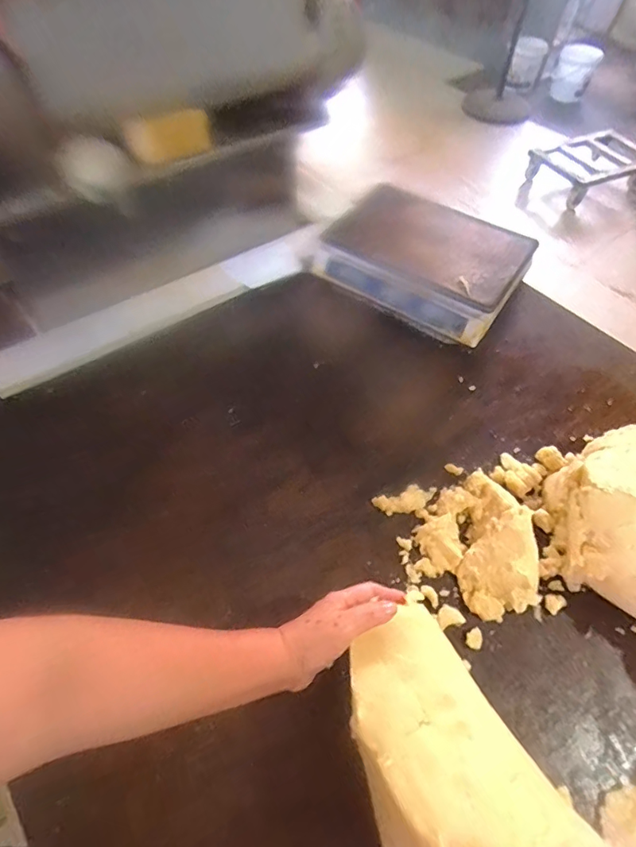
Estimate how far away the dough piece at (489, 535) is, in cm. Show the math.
Opposite edges: (441, 491), (538, 602)
Actual size ~ 19.4 cm
Size in pixels = sqrt((538 - 441)**2 + (602 - 491)**2) = 147 px
Focal length ~ 470 px
Depth = focal length * actual size / size in pixels = 470 * 19.4 / 147 = 62.0 cm
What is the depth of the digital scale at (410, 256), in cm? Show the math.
Opposite edges: (324, 229), (509, 299)
Actual size ~ 36.6 cm
Size in pixels = sqrt((509 - 324)**2 + (299 - 229)**2) = 198 px
Depth = focal length * actual size / size in pixels = 470 * 36.6 / 198 = 86.9 cm
